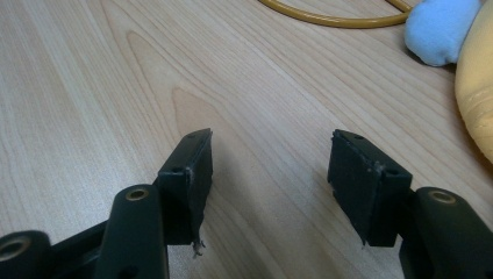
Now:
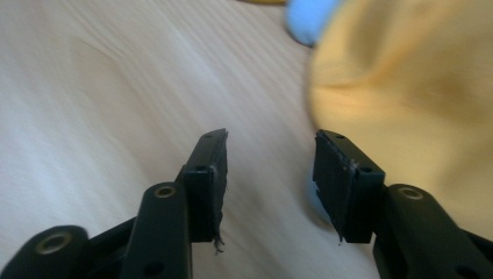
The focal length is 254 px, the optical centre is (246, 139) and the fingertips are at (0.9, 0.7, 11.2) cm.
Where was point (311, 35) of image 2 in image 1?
[448, 53]
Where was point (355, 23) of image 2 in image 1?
out of view
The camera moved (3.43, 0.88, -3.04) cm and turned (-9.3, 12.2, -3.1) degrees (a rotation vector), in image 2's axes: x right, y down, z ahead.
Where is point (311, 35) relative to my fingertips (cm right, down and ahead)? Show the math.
Match in image 1: (448, 53)
Lens distortion: small
Corrected for the turn = (448, 53) rotated by (9.3, -12.2, 3.1) degrees = (385, 29)
Parallax in x = 385 − 311 = 74 px
Pixels from centre = 385 − 246 = 139 px
Depth = (focal length × move right − pixels from centre × move ahead) / parallax = (254 × 3.43 − 139 × (-3.04)) / 74 = (871.22 − (-422.56)) / 74 = 1293.78 / 74 = 17.5 cm
Right of the camera = (x − centre x) × depth / focal length = (311 − 246) × 17.5 / 254 = 4.5 cm
Down from the camera = (y − centre y) × depth / focal length = (35 − 139) × 17.5 / 254 = -7.2 cm
From the fingertips = (right, down, depth) − fingertips = (4.5, -7.2, 17.5) − (0.9, 0.7, 11.2) = (3.6, -7.9, 6.3) cm
If I closed now, would that point be between the fingertips? no
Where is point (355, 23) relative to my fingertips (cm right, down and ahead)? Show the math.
Match in image 1: out of view, so can't triangulate
Depth by eye ≈ 16.5 cm
Right of the camera = (x − centre x) × depth / focal length = (355 − 246) × 16.5 / 254 = 7.1 cm
Down from the camera = (y − centre y) × depth / focal length = (23 − 139) × 16.5 / 254 = -7.5 cm
From the fingertips = (right, down, depth) − fingertips = (7.1, -7.5, 16.5) − (0.9, 0.7, 11.2) = (6.2, -8.2, 5.3) cm
If I closed now, would that point be between the fingertips? no
